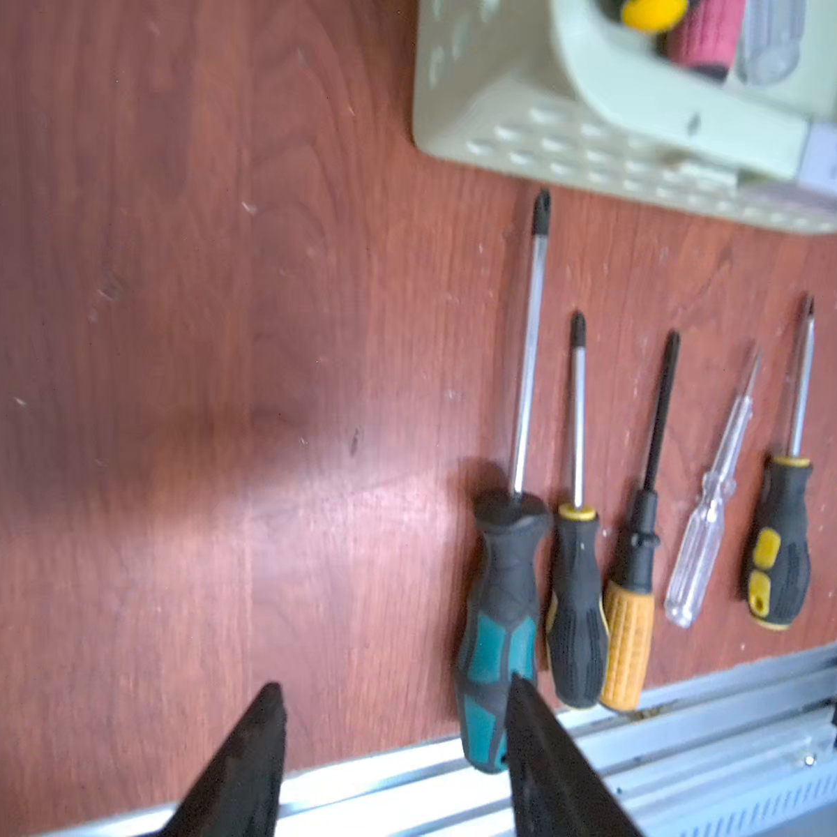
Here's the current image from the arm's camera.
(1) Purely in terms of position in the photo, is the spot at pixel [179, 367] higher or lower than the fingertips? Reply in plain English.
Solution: The spot at pixel [179, 367] is higher in the photo.
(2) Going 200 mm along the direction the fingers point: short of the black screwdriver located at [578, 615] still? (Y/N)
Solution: N
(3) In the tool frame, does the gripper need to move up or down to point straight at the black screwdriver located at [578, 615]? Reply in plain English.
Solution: In the gripper's frame, pointing straight at the black screwdriver located at [578, 615] requires the gripper to move down.
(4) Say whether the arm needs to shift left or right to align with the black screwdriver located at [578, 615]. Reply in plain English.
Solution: For alignment with the black screwdriver located at [578, 615], the direction of travel is right.
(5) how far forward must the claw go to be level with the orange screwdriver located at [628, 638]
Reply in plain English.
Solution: To be level with the orange screwdriver located at [628, 638], the gripper must still advance 85 mm.
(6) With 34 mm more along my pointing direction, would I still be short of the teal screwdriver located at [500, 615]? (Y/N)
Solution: Y
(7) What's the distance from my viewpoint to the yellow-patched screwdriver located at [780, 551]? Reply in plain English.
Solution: The distance from the camera to the yellow-patched screwdriver located at [780, 551] is 237 mm.
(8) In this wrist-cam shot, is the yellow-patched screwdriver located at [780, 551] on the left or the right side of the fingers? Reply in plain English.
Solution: From the hand's current position, the yellow-patched screwdriver located at [780, 551] is to the right.
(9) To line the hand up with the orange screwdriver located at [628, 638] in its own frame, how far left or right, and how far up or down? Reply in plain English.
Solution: To line the gripper up with the orange screwdriver located at [628, 638] in its own frame, it should move 102 mm to the right and 87 mm down.
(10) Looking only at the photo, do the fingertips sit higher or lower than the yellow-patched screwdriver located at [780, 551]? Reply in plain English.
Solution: The fingertips are lower in the photo.
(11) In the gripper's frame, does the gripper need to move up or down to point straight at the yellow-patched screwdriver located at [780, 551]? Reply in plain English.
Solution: In the gripper's frame, the vertical direction toward the yellow-patched screwdriver located at [780, 551] is down.
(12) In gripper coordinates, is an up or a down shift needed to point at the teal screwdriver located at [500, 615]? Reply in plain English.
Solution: In the end effector's frame, pointing straight at the teal screwdriver located at [500, 615] requires the gripper to move down.
